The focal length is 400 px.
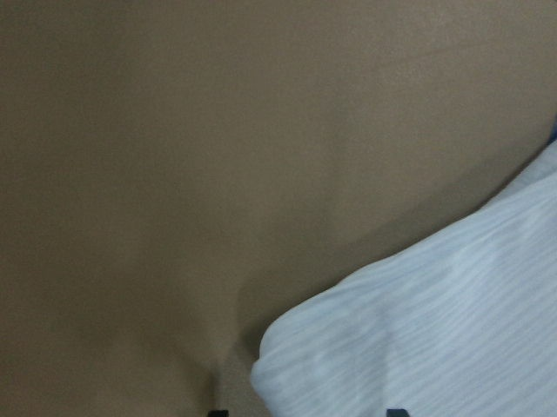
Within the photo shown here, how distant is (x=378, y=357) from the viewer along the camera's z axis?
0.542 ft

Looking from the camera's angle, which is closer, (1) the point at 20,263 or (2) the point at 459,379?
(1) the point at 20,263

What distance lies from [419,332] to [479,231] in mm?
53

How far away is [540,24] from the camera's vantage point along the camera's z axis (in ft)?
0.634

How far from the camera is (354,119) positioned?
0.558 ft

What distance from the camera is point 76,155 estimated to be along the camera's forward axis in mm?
145

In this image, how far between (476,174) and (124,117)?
0.151 meters

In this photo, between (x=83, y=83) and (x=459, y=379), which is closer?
(x=83, y=83)

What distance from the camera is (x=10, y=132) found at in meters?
0.140

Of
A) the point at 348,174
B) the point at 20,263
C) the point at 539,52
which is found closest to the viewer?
the point at 20,263

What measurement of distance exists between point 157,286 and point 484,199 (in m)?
0.146

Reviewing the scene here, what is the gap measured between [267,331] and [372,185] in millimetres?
74

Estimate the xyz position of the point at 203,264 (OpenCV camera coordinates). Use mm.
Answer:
(-29, 21, 155)

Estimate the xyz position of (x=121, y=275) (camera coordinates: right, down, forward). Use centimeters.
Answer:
(-5.8, 2.4, 14.8)

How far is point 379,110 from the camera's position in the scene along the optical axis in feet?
0.568

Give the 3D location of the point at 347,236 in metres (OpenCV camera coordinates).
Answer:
(0.029, 0.011, 0.168)

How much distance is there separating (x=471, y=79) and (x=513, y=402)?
14.9cm

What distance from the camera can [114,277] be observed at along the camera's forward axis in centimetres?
14.7

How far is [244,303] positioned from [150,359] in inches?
1.56

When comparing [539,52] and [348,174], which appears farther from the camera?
[539,52]

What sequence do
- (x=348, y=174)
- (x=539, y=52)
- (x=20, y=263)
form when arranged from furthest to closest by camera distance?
1. (x=539, y=52)
2. (x=348, y=174)
3. (x=20, y=263)

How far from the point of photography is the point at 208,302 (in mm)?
155

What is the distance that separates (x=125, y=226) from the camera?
0.148 metres
